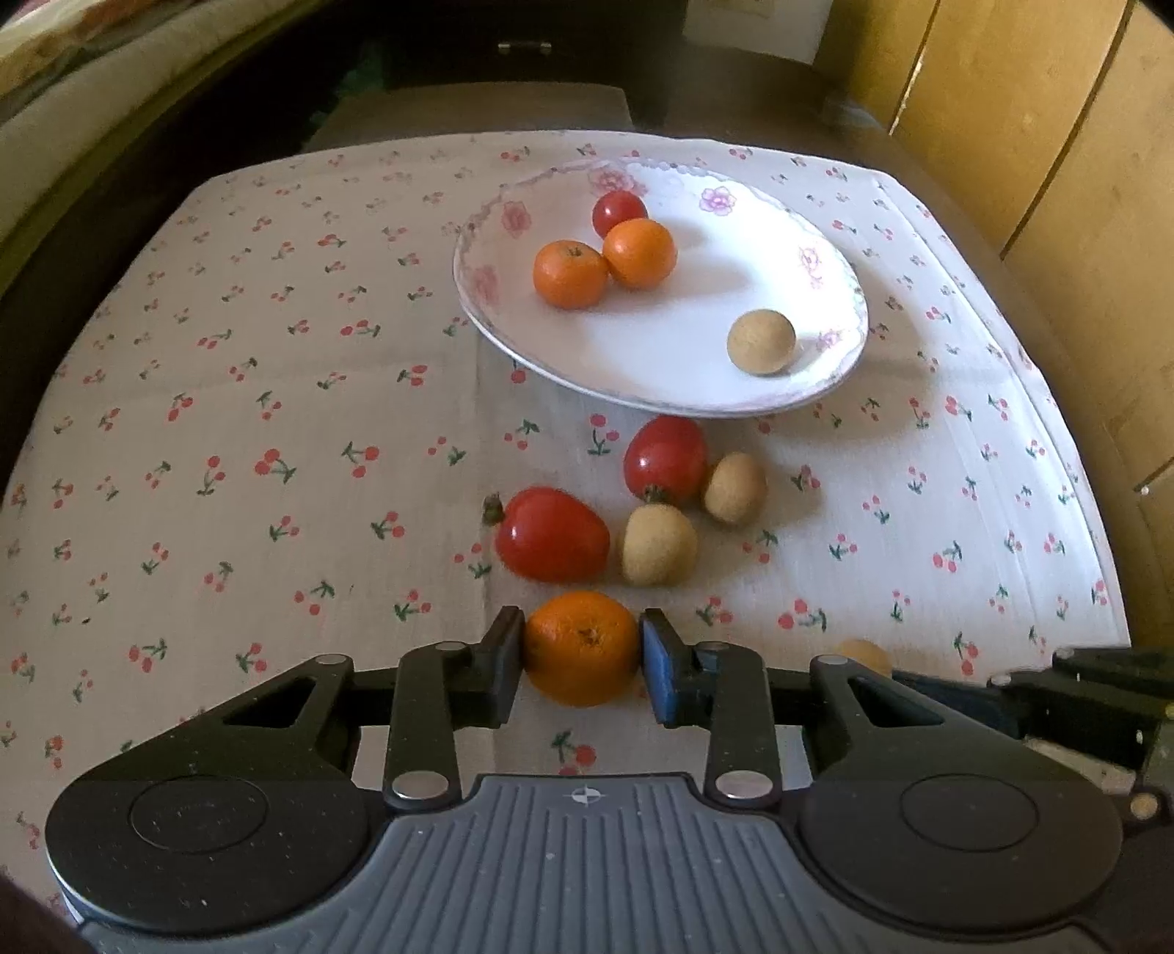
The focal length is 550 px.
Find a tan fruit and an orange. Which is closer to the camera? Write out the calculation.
Tan fruit: pixel (762, 341), depth ≈ 20.2 cm
Orange: pixel (582, 648), depth ≈ 13.5 cm
Comparison: 13.5 < 20.2
Closer: orange
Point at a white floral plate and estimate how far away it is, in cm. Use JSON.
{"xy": [779, 221], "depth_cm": 25.1}
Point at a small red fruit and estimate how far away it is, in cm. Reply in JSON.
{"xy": [619, 211], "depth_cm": 24.0}
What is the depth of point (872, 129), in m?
0.864
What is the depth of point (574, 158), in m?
0.311
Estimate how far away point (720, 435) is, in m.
0.211
